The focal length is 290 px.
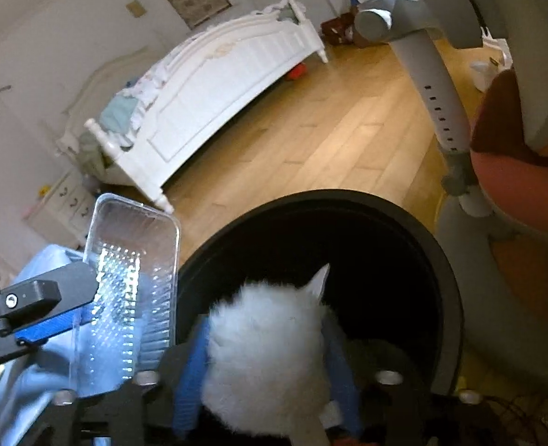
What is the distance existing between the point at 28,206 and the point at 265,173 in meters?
2.502

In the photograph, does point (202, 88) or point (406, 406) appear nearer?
point (406, 406)

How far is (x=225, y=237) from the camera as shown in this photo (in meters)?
0.310

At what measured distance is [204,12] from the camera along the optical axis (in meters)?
3.124

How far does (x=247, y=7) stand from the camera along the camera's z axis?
304.4cm

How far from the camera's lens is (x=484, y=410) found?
0.053 m

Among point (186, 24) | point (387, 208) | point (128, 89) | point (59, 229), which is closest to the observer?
point (387, 208)

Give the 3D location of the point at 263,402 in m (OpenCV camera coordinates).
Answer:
(-0.004, 0.070, 0.098)

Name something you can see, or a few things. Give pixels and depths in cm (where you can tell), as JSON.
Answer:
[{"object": "blurred white crumpled tissue", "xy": [266, 363], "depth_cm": 10.2}, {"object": "clear ribbed plastic tray", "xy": [136, 270]}, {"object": "black round bin", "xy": [424, 242], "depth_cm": 18.0}]

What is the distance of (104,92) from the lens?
2.807 m

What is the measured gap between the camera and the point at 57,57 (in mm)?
2303

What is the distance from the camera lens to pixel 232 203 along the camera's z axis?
132.6 centimetres

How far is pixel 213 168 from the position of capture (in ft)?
5.643

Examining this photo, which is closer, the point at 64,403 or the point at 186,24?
the point at 64,403

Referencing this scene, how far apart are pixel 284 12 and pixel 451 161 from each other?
2215 millimetres

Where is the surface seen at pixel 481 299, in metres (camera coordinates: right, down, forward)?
(0.397, 0.131, 0.428)

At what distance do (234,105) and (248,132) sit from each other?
8.15 inches

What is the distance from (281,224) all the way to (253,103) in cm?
220.7
